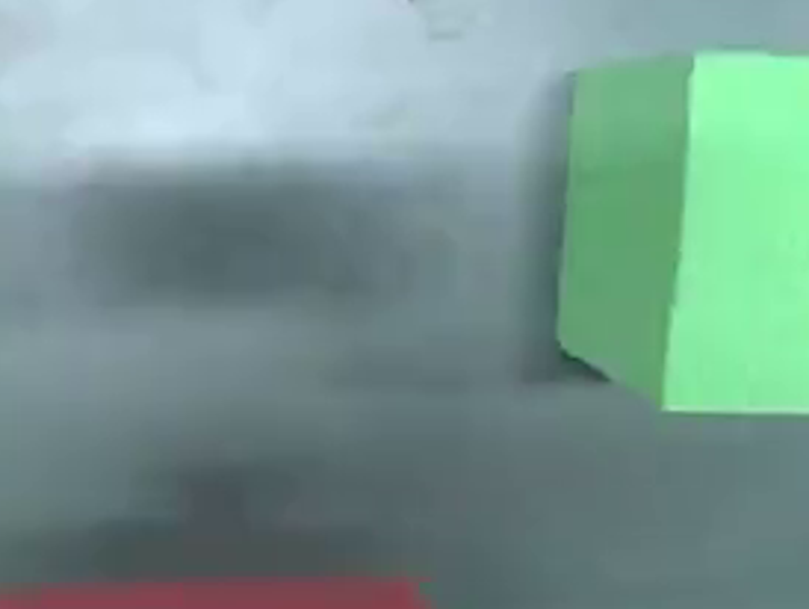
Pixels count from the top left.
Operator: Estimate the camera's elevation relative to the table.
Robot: The camera is at 9.9 inches.
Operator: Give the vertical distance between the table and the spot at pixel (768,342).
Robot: Its height is 2.6 inches.
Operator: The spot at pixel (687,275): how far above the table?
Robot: Its height is 2.5 inches.
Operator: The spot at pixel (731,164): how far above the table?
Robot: It's 2.5 inches up.
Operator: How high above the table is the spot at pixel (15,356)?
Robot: It's 0.0 inches up.
